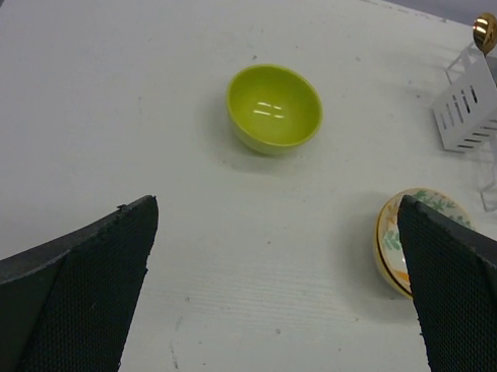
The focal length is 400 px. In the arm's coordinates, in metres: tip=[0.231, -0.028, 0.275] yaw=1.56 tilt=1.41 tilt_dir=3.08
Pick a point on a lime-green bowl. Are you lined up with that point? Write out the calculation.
Lime-green bowl: at (273, 105)
Going straight down, the gripper lands at: (200, 331)
Offset right in the image: about 0.055 m
Offset up in the image: about 0.254 m
Image right, in the arm's axes = (cos(yaw), sin(yaw)) = (cos(1.56), sin(1.56)) = (0.011, 1.000)
Image up, in the arm's axes = (-sin(yaw), cos(yaw)) = (-1.000, 0.011)
Move = offset right * image right + offset up * image up = 0.055 * (0.011, 1.000) + 0.254 * (-1.000, 0.011) = (-0.253, 0.058) m
Target = tip + move = (0.231, -0.028) + (-0.253, 0.058) = (-0.022, 0.030) m
Length of the move = sqrt((-0.253)^2 + 0.058^2) = 0.260 m
Lined up (within 0.02 m)? 0.260 >= 0.02, so no
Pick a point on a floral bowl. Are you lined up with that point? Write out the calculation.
Floral bowl: at (391, 242)
Going straight down, the gripper lands at: (200, 331)
Offset right in the image: about 0.197 m
Offset up in the image: about 0.097 m
Image right, in the arm's axes = (cos(yaw), sin(yaw)) = (cos(1.56), sin(1.56)) = (0.011, 1.000)
Image up, in the arm's axes = (-sin(yaw), cos(yaw)) = (-1.000, 0.011)
Move = offset right * image right + offset up * image up = 0.197 * (0.011, 1.000) + 0.097 * (-1.000, 0.011) = (-0.095, 0.198) m
Target = tip + move = (0.231, -0.028) + (-0.095, 0.198) = (0.136, 0.170) m
Length of the move = sqrt((-0.095)^2 + 0.198^2) = 0.220 m
Lined up (within 0.02 m)? 0.220 >= 0.02, so no
